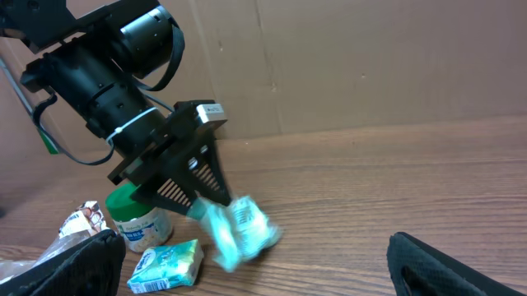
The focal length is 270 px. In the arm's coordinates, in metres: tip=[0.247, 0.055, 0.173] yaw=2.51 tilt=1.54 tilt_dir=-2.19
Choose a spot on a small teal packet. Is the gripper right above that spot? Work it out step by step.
Small teal packet: pixel (167, 267)
Spot straight below the gripper: below the picture
Offset right in the picture ≈ -0.141 m
Offset up in the picture ≈ 0.138 m
Picture right, in the arm's axes = (cos(yaw), sin(yaw)) = (cos(2.51), sin(2.51)) = (-0.807, 0.590)
Picture up, in the arm's axes = (-sin(yaw), cos(yaw)) = (-0.590, -0.807)
Move = offset right · picture right + offset up · picture up = -0.141 · (-0.807, 0.590) + 0.138 · (-0.590, -0.807) = (0.032, -0.195) m
New position = tip + move = (0.247, 0.055) + (0.032, -0.195) = (0.279, -0.140) m
Distance to move = √(0.032² + (-0.195)²) = 0.198 m
Lined up (within 0.02 m)? 0.198 ≥ 0.02, so no
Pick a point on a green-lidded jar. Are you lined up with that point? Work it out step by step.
Green-lidded jar: pixel (143, 223)
Spot straight below the gripper: below the picture
Offset right in the picture ≈ -0.189 m
Offset up in the picture ≈ 0.201 m
Picture right, in the arm's axes = (cos(yaw), sin(yaw)) = (cos(2.51), sin(2.51)) = (-0.807, 0.590)
Picture up, in the arm's axes = (-sin(yaw), cos(yaw)) = (-0.590, -0.807)
Move = offset right · picture right + offset up · picture up = -0.189 · (-0.807, 0.590) + 0.201 · (-0.590, -0.807) = (0.034, -0.274) m
New position = tip + move = (0.247, 0.055) + (0.034, -0.274) = (0.281, -0.219) m
Distance to move = √(0.034² + (-0.274)²) = 0.276 m
Lined up (within 0.02 m)? 0.276 ≥ 0.02, so no
